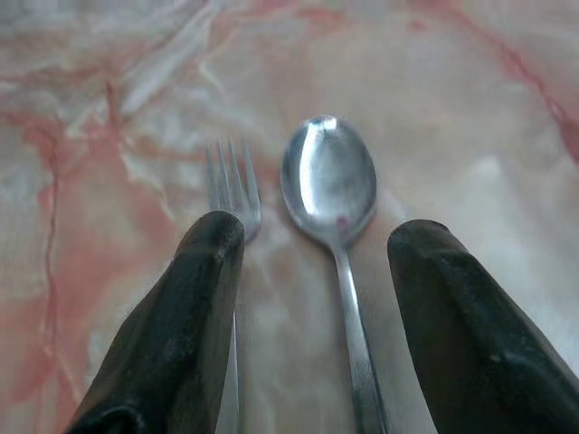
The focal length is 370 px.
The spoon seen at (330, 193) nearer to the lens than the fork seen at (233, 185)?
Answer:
yes
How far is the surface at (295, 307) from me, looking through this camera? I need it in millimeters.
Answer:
141
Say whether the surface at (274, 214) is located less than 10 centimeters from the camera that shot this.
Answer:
no
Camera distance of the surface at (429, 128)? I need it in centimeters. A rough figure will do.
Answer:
18
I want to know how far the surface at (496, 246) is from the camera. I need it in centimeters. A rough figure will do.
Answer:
14
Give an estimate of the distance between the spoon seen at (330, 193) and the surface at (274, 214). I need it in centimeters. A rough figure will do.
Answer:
3
